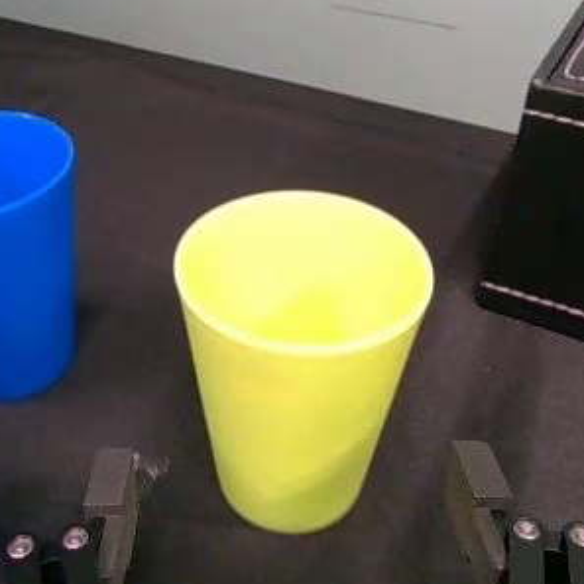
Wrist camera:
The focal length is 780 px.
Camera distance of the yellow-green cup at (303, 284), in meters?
The yellow-green cup at (303, 284) sits about 0.223 meters away.
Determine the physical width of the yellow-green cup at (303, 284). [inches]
I'd put it at 2.1 inches.
